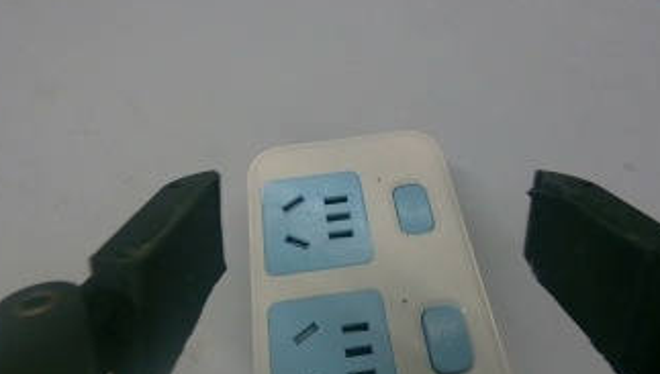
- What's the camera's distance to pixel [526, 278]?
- 163 mm
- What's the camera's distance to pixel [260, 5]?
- 245 mm
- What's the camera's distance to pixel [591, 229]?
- 78 mm
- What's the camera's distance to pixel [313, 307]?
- 132 mm
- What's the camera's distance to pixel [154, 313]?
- 73 mm
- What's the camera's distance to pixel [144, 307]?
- 70 mm
